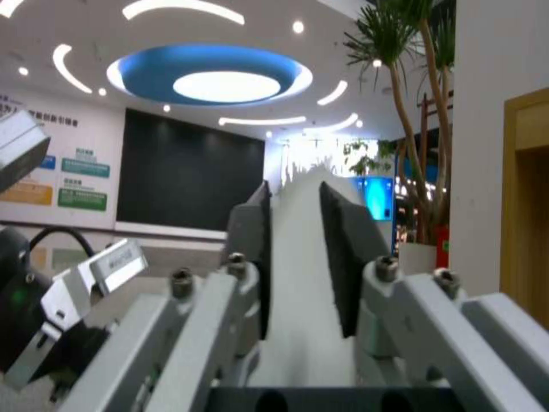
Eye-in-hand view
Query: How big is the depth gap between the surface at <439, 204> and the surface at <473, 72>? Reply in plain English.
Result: Taking the surface at <473, 72> as the reference, the surface at <439, 204> is farther away by 0.47 metres.
